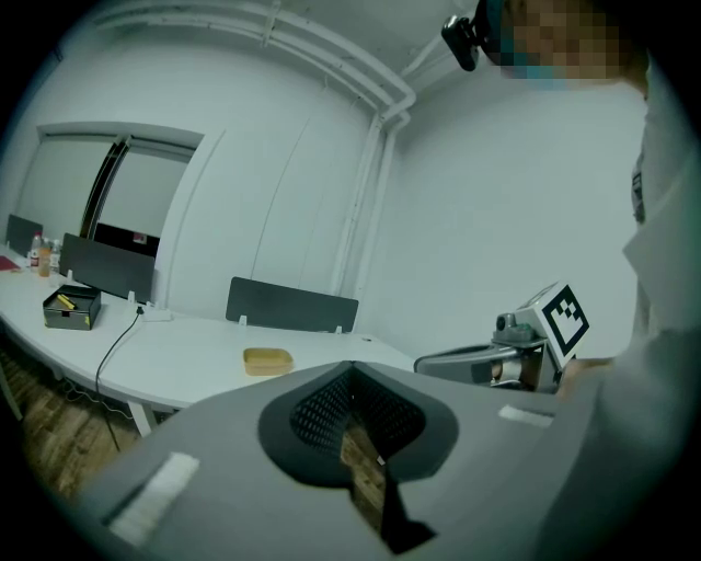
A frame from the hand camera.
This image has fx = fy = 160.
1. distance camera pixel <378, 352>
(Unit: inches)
36.7 inches
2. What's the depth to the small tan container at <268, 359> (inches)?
21.8 inches
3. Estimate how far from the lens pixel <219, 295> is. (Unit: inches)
31.2 inches
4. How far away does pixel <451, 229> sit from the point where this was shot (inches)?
36.4 inches
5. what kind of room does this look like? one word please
office
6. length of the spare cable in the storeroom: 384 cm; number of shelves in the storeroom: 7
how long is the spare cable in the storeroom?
384 cm
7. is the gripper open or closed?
looks closed, tips together
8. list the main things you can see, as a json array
["white table", "small tan container", "dark box with a yellow item on it", "bottles", "dark partition panels", "black cable", "window with blinds", "white pipes", "cube with a black and white marker", "person"]
